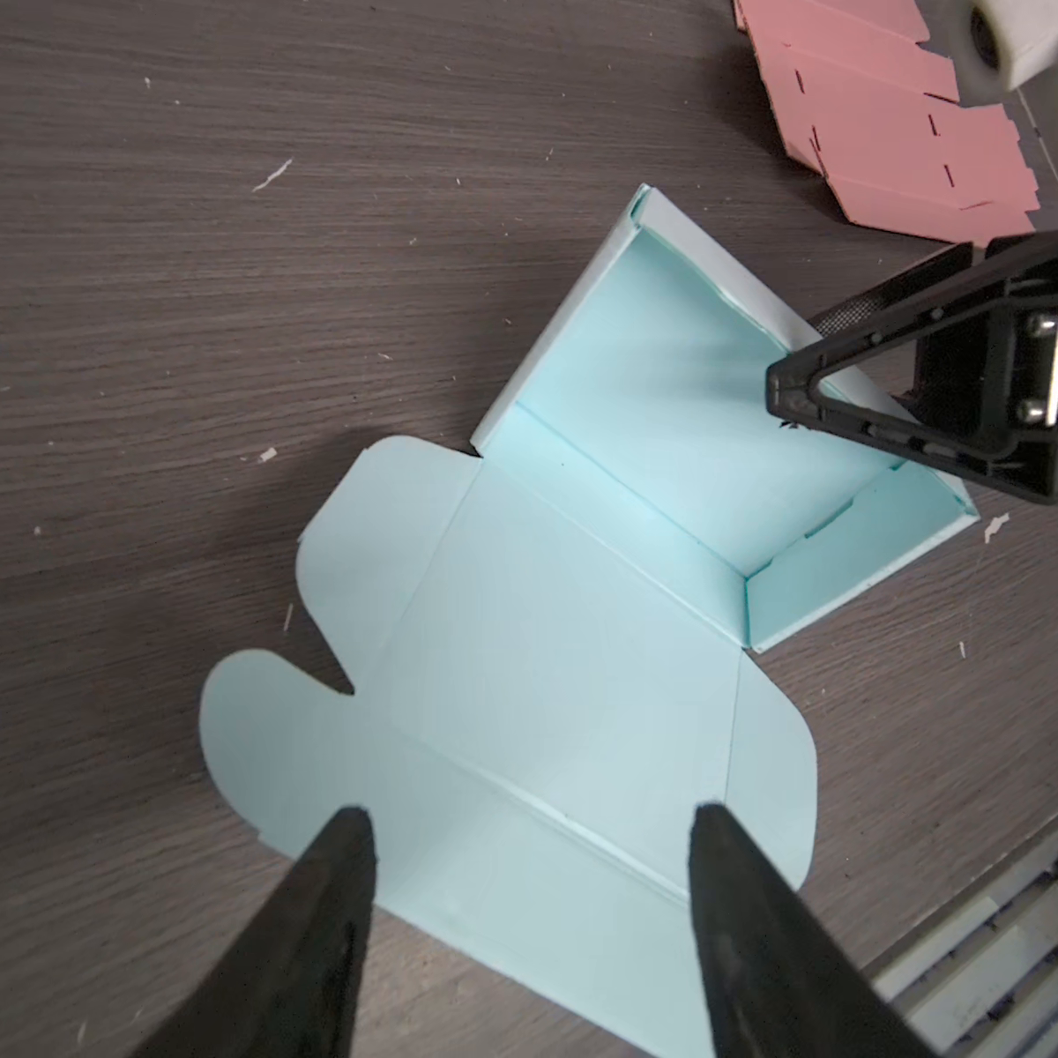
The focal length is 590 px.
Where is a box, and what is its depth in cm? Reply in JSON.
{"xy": [574, 659], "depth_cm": 22.9}
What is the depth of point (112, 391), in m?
0.208
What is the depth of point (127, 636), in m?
0.192
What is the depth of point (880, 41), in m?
0.460
